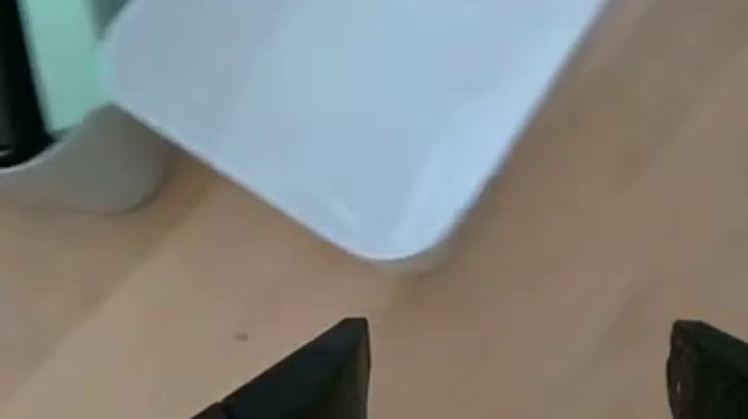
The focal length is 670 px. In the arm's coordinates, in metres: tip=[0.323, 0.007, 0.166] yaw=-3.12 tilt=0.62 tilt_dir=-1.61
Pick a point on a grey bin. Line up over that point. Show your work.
Grey bin: at (100, 172)
Going straight down, the gripper lands at: (460, 385)
Offset right in the picture ≈ -0.137 m
Offset up in the picture ≈ 0.077 m
Picture right, in the arm's axes = (cos(yaw), sin(yaw)) = (cos(-3.12), sin(-3.12)) = (-1.000, -0.022)
Picture up, in the arm's axes = (-sin(yaw), cos(yaw)) = (0.022, -1.000)
Move = offset right × picture right + offset up × picture up = -0.137 × (-1.000, -0.022) + 0.077 × (0.022, -1.000) = (0.139, -0.074) m
New position = tip + move = (0.323, 0.007) + (0.139, -0.074) = (0.462, -0.067) m
Length of the move = √(0.139² + (-0.074)²) = 0.157 m
Lined up to begin with (within 0.02 m)? 0.157 ≥ 0.02, so no
